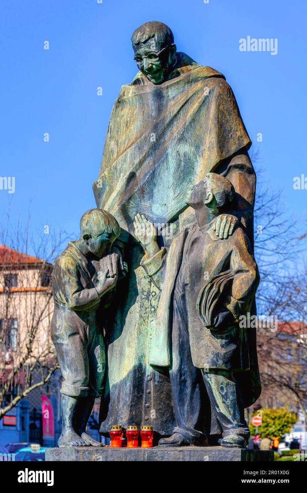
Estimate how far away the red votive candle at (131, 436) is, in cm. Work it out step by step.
Endpoints: (132, 425), (132, 448)
Actual size ≈ 16.5 cm
Size in the image = 448 - 425 = 23 px
Focal length ≈ 810 px
Distance = focal length * actual size / size in the image = 810 * 16.5 / 23 = 581.1 cm
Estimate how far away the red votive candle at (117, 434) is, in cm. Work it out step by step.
Endpoints: (116, 425), (116, 447)
Actual size ≈ 17.0 cm
Size in the image = 447 - 425 = 22 px
Distance = focal length * actual size / size in the image = 810 * 17.0 / 22 = 625.9 cm
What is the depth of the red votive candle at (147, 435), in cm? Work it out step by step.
Endpoints: (146, 425), (146, 448)
Actual size ≈ 16.4 cm
Size in the image = 448 - 425 = 23 px
Distance = focal length * actual size / size in the image = 810 * 16.4 / 23 = 577.6 cm
